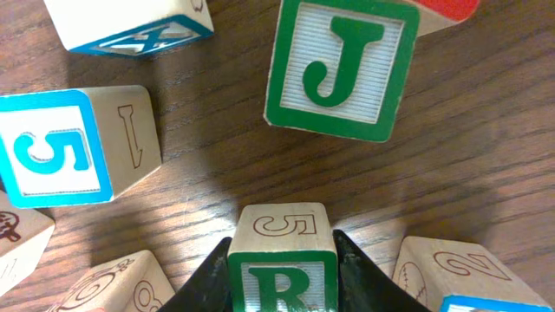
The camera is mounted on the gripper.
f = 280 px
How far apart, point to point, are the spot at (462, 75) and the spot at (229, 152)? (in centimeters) Close to 8.2 cm.
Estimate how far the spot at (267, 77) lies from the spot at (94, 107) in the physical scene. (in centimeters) ~5.1 cm
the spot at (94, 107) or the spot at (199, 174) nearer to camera It's the spot at (94, 107).
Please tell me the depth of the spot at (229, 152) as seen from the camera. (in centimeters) Maybe 10.1 cm.
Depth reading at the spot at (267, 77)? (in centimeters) Around 9.4 cm.
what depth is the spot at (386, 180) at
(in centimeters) The depth is 10.1 cm.
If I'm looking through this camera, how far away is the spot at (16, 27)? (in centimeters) The depth is 9.3 cm.
